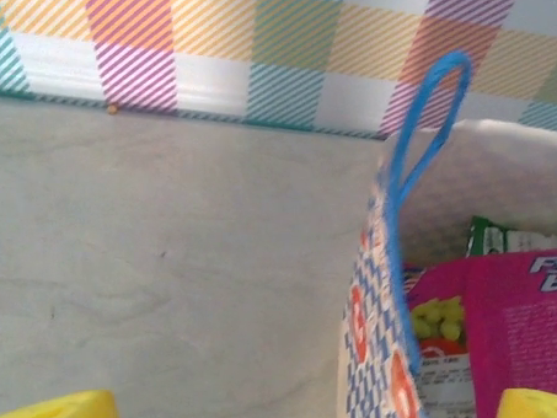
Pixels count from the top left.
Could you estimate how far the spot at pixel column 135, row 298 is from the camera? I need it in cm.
46.6 cm
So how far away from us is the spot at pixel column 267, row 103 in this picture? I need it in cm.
61.4 cm
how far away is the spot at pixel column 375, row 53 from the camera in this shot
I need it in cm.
55.1 cm
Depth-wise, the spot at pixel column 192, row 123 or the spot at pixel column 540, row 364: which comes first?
the spot at pixel column 540, row 364
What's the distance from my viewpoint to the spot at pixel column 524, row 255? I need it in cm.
28.6 cm
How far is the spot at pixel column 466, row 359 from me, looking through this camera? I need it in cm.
25.8 cm
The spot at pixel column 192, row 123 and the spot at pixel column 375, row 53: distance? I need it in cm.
23.4 cm
